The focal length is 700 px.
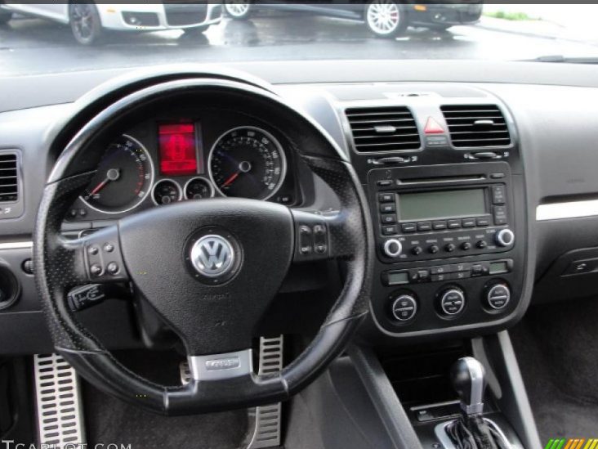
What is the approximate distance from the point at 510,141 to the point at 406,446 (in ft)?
2.97

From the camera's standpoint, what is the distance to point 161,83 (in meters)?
1.42

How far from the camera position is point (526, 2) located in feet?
8.51

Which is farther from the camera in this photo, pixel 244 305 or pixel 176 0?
pixel 176 0

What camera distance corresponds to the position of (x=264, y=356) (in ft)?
7.96

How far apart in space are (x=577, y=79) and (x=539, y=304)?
2.83 feet

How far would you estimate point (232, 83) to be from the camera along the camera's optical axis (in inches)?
56.0

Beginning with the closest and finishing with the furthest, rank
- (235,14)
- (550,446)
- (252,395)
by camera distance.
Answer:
(252,395)
(235,14)
(550,446)

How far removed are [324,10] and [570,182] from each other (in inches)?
38.2

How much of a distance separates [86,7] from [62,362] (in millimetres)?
1122

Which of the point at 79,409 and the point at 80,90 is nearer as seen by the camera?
the point at 80,90

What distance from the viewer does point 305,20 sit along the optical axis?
230 cm

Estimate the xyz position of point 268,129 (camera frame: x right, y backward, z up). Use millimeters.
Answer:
(-73, -1659, 226)

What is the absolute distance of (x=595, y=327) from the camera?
284 cm

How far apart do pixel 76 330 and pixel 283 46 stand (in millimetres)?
1282

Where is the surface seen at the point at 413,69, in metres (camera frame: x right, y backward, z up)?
(0.39, -2.35, 0.52)

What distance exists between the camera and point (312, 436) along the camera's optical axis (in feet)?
7.77

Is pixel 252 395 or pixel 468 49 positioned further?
pixel 468 49

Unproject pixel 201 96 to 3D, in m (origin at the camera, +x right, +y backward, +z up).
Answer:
(-0.20, -1.41, 0.26)

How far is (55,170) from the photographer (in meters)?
1.35

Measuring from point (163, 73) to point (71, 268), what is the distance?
44 centimetres

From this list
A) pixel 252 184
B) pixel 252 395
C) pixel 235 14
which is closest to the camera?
pixel 252 395

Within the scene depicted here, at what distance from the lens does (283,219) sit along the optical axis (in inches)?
58.7
